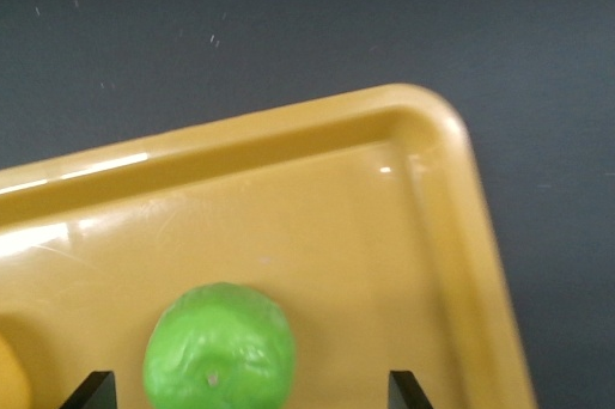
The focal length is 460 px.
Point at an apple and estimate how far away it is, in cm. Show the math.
Pixel: (218, 365)
Edge pixels: (147, 348), (293, 377)
Size in the image = sqrt((293 - 147)**2 + (377 - 348)**2) = 149 px
Real size ~ 6.3 cm
Depth = focal length * real size / size in the image = 460 * 6.3 / 149 = 19.4 cm
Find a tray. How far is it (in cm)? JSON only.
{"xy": [340, 205], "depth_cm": 26.9}
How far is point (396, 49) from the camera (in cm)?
27.8
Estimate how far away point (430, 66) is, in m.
0.278
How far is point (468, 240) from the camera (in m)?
0.243
